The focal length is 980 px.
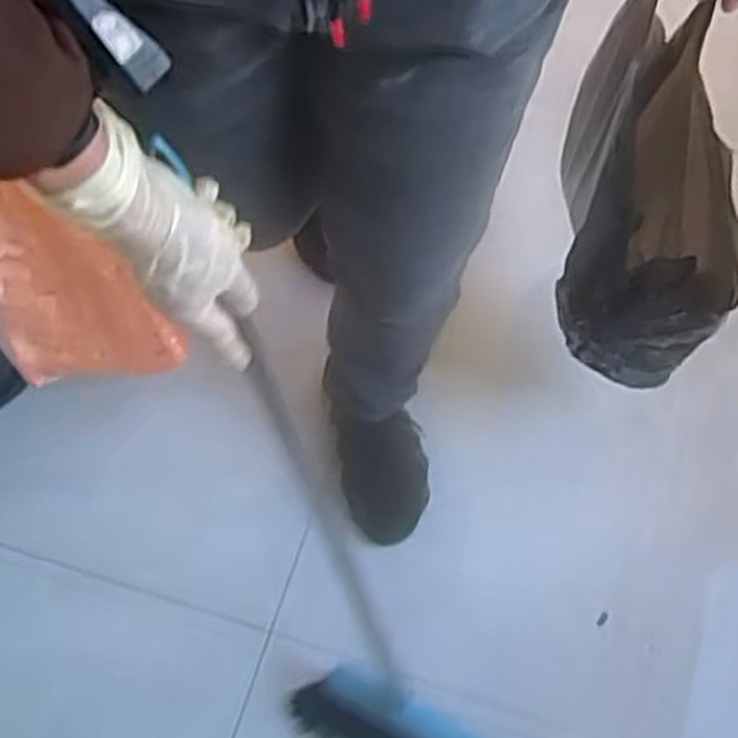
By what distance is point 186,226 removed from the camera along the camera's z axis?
0.523m

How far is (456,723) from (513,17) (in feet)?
2.575

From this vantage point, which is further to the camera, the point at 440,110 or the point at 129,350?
the point at 129,350

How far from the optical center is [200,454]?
3.943ft

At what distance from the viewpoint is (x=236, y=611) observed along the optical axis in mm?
1124

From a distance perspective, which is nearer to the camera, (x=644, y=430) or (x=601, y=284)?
(x=601, y=284)

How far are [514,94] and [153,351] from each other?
0.569 m

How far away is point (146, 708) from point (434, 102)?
0.797m

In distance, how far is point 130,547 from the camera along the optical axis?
3.895 feet

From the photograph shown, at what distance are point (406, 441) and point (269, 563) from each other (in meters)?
0.207

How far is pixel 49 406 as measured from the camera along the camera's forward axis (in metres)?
1.251

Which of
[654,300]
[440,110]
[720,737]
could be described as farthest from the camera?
[720,737]

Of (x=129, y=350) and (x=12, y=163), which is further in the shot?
(x=129, y=350)

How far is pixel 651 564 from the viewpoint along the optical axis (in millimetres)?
1101

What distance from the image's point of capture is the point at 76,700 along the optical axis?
44.42 inches

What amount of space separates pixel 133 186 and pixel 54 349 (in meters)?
0.573

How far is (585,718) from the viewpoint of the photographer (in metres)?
1.053

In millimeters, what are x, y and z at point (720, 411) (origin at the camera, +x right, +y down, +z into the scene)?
(420, 51, 1146)

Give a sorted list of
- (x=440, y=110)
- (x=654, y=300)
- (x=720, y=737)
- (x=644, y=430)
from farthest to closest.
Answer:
(x=644, y=430) → (x=720, y=737) → (x=654, y=300) → (x=440, y=110)

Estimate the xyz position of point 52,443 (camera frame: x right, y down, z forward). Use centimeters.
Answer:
(-39.0, 9.0, 123.8)

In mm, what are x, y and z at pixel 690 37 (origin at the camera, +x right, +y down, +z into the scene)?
(249, -257, 731)

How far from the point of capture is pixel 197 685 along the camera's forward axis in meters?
1.102

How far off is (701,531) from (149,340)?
653mm
